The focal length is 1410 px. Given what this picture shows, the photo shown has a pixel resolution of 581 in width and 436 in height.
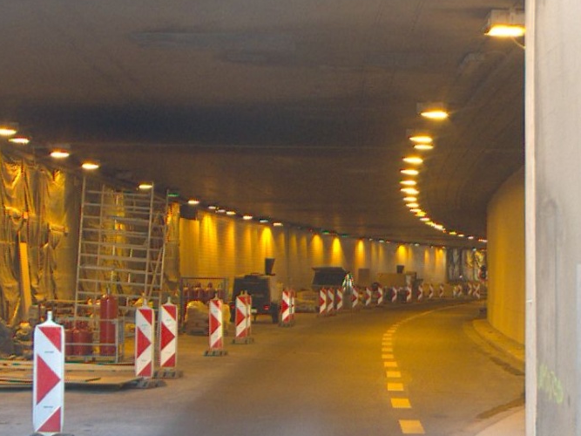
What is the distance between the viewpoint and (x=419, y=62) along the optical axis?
1923cm

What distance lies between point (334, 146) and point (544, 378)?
19854mm

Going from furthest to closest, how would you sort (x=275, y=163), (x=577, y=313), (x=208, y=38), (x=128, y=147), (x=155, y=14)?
1. (x=275, y=163)
2. (x=128, y=147)
3. (x=208, y=38)
4. (x=155, y=14)
5. (x=577, y=313)

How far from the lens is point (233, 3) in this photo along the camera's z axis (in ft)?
50.7

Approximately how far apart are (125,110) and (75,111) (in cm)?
95

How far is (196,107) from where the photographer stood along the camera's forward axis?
972 inches

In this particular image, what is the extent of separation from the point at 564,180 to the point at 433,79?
9785 millimetres

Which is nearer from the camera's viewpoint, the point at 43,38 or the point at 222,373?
the point at 43,38

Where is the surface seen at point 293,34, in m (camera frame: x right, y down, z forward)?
(0.04, -2.11, 17.20)

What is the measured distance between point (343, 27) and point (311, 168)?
2157 cm

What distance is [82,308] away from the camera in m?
33.3

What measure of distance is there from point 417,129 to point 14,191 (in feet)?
31.4

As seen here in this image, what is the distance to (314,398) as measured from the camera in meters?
20.0

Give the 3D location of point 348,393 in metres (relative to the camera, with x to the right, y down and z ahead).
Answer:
(0.87, 2.49, 20.85)

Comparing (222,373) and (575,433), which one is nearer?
(575,433)

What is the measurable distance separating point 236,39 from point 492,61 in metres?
3.62

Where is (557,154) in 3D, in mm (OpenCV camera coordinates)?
(2176, -484, 11550)

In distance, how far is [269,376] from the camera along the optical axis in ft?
79.3

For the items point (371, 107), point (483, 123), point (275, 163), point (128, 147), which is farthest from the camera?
point (275, 163)

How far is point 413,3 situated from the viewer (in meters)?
15.3

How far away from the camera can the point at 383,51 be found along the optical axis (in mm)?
18376

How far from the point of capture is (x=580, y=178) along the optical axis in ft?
35.0

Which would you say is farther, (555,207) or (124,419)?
(124,419)
